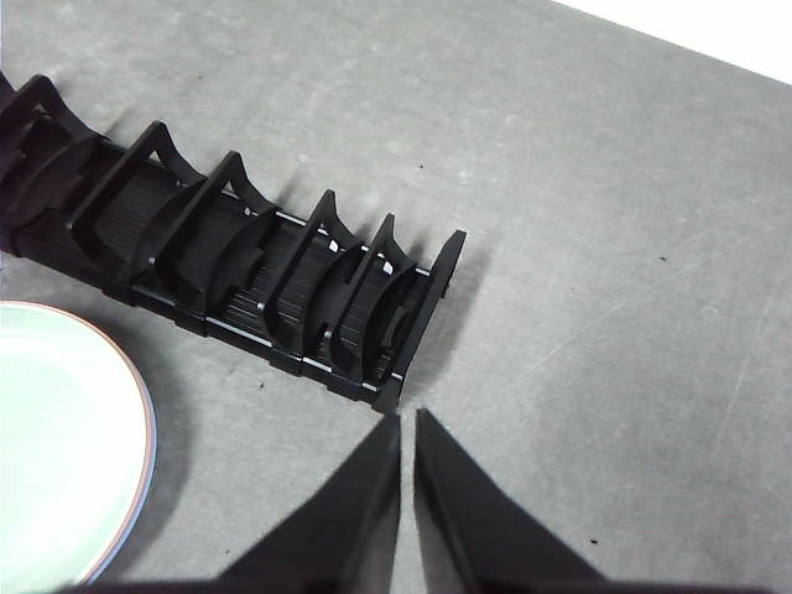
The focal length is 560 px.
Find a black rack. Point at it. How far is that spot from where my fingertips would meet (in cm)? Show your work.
Where the fingertips would meet: pixel (410, 429), depth: about 12.3 cm
Black rack: pixel (191, 246), depth: about 40.8 cm
Forward = object depth - fingertip depth = 40.8 - 12.3 = 28.5 cm
Right of the fingertips: about -15.8 cm
Down from the fingertips: about -6.5 cm
Total distance = sqrt(forward^2 + right^2 + down^2) = sqrt(28.5^2 + (-15.8)^2 + (-6.5)^2) = 33.2 cm
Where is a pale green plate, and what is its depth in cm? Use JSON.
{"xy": [76, 405], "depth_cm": 36.8}
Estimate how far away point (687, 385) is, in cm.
43.3
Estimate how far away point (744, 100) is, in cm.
59.3
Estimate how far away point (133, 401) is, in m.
0.36
